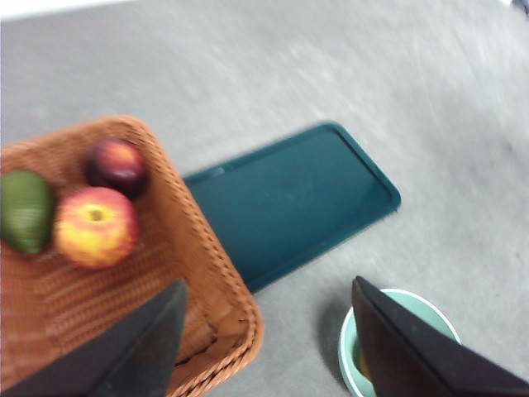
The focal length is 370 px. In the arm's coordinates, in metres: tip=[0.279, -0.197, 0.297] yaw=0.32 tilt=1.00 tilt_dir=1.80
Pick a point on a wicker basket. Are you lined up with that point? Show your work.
Wicker basket: at (166, 274)
Where the gripper would land if lowered vertically: below the picture
Error right in the picture ~ -0.074 m
Error up in the picture ~ 0.119 m
Picture right, in the arm's axes = (cos(yaw), sin(yaw)) = (cos(0.32), sin(0.32)) = (0.949, 0.315)
Picture up, in the arm's axes = (-sin(yaw), cos(yaw)) = (-0.315, 0.949)
Move = error right * picture right + error up * picture up = -0.074 * (0.949, 0.315) + 0.119 * (-0.315, 0.949) = (-0.108, 0.090) m
Goal = tip + move = (0.279, -0.197) + (-0.108, 0.090) = (0.171, -0.107) m
Distance to move = sqrt((-0.108)**2 + 0.090**2) = 0.141 m
Lined up (within 0.02 m)? 0.141 >= 0.02, so no
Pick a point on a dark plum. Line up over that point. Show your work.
Dark plum: at (118, 165)
Where the gripper would land if lowered vertically: below the picture
Error right in the picture ~ -0.127 m
Error up in the picture ~ 0.200 m
Picture right, in the arm's axes = (cos(yaw), sin(yaw)) = (cos(0.32), sin(0.32)) = (0.949, 0.315)
Picture up, in the arm's axes = (-sin(yaw), cos(yaw)) = (-0.315, 0.949)
Move = error right * picture right + error up * picture up = -0.127 * (0.949, 0.315) + 0.200 * (-0.315, 0.949) = (-0.184, 0.150) m
Goal = tip + move = (0.279, -0.197) + (-0.184, 0.150) = (0.095, -0.047) m
Distance to move = sqrt((-0.184)**2 + 0.150**2) = 0.237 m
Lined up to begin with (within 0.02 m)? 0.237 >= 0.02, so no
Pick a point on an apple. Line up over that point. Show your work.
Apple: at (95, 226)
Where the gripper would land if lowered vertically: below the picture
Error right in the picture ~ -0.130 m
Error up in the picture ~ 0.128 m
Picture right, in the arm's axes = (cos(yaw), sin(yaw)) = (cos(0.32), sin(0.32)) = (0.949, 0.315)
Picture up, in the arm's axes = (-sin(yaw), cos(yaw)) = (-0.315, 0.949)
Move = error right * picture right + error up * picture up = -0.130 * (0.949, 0.315) + 0.128 * (-0.315, 0.949) = (-0.164, 0.081) m
Goal = tip + move = (0.279, -0.197) + (-0.164, 0.081) = (0.115, -0.116) m
Distance to move = sqrt((-0.164)**2 + 0.081**2) = 0.183 m
Lined up to begin with (within 0.02 m)? 0.183 >= 0.02, so no
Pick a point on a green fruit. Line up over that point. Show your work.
Green fruit: at (25, 211)
Where the gripper would land if lowered vertically: below the picture
Error right in the picture ~ -0.199 m
Error up in the picture ~ 0.147 m
Picture right, in the arm's axes = (cos(yaw), sin(yaw)) = (cos(0.32), sin(0.32)) = (0.949, 0.315)
Picture up, in the arm's axes = (-sin(yaw), cos(yaw)) = (-0.315, 0.949)
Move = error right * picture right + error up * picture up = -0.199 * (0.949, 0.315) + 0.147 * (-0.315, 0.949) = (-0.235, 0.077) m
Goal = tip + move = (0.279, -0.197) + (-0.235, 0.077) = (0.044, -0.120) m
Distance to move = sqrt((-0.235)**2 + 0.077**2) = 0.247 m
Lined up to begin with (within 0.02 m)? 0.247 >= 0.02, so no
